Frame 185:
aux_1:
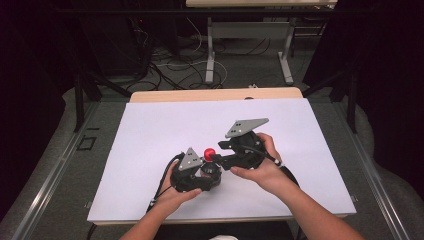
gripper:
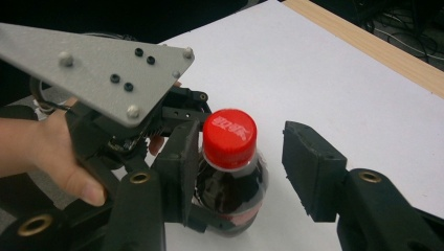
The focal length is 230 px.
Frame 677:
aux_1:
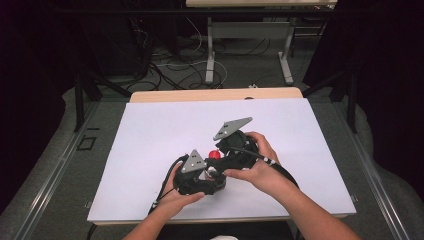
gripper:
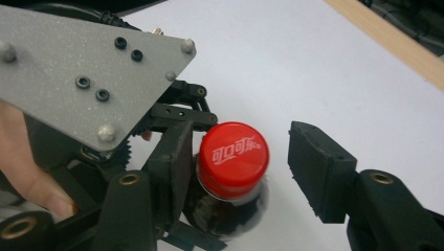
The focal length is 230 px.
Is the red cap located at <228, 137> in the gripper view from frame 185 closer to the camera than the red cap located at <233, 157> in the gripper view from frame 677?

nope

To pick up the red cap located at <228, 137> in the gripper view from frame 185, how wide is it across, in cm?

2.9

